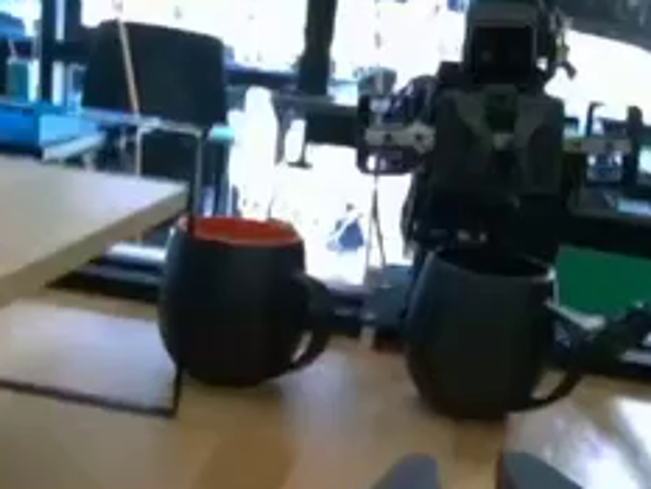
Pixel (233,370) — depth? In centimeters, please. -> Maybe 61.4 cm.
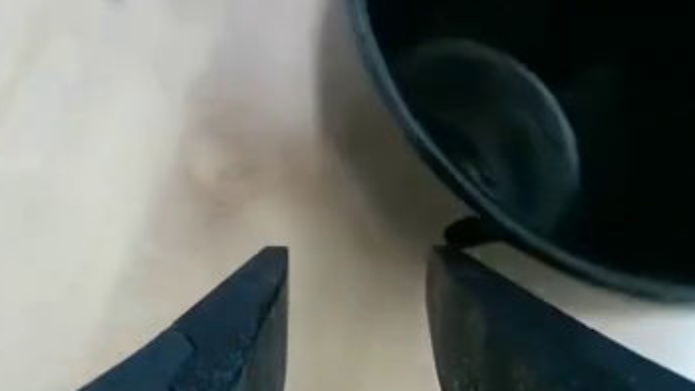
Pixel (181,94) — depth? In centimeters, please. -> Maybe 18.1 cm.
